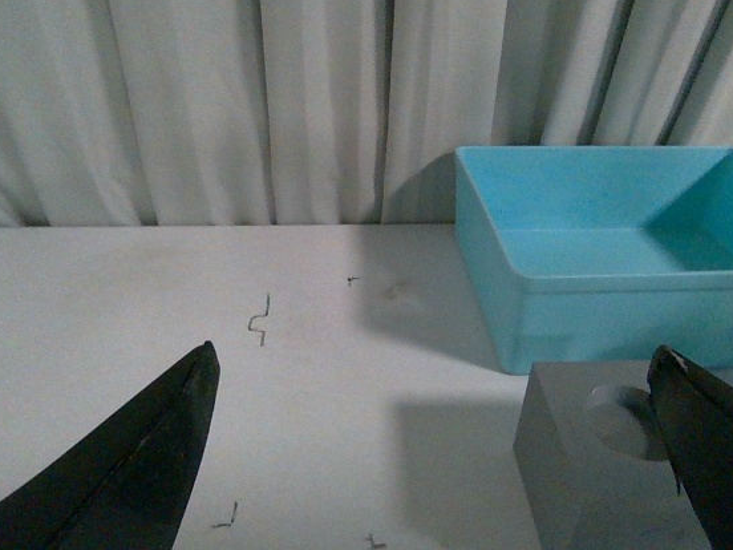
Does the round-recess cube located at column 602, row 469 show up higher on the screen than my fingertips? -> no
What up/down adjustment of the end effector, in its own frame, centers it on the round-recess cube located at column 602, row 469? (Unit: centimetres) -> down by 15.4 centimetres
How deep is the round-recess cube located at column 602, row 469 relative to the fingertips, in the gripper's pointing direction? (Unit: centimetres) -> 8.7 centimetres
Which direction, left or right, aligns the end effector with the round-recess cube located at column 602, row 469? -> right
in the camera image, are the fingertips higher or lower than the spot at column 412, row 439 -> higher
